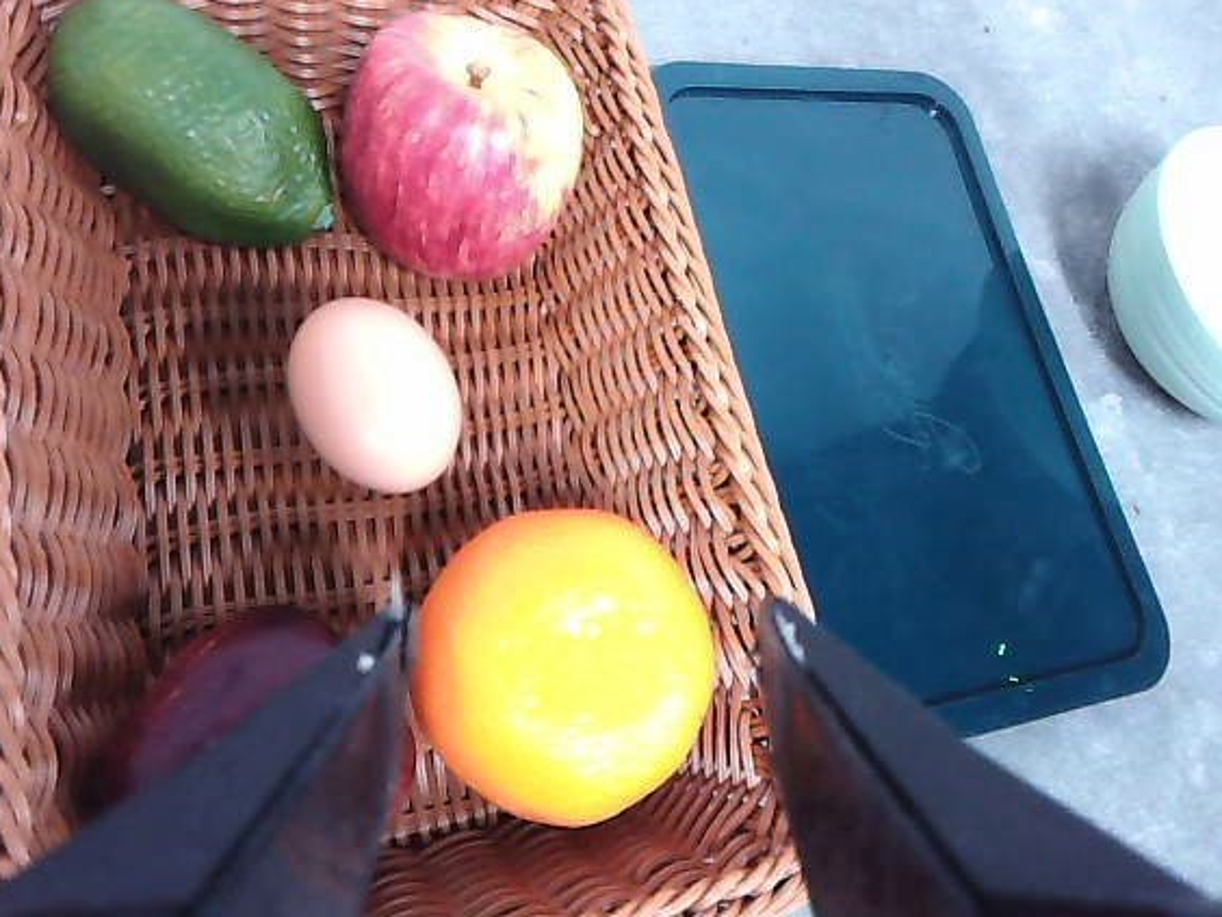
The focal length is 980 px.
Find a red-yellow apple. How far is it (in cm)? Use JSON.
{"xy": [464, 109], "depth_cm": 26.6}
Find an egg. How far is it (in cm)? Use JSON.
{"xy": [373, 386], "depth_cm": 26.2}
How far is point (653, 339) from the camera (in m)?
0.30
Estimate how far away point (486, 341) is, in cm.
32.3
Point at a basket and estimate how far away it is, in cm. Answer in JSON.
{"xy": [141, 495], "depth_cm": 27.3}
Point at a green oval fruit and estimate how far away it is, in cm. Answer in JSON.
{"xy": [170, 105], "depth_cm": 26.0}
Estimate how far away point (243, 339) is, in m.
0.30
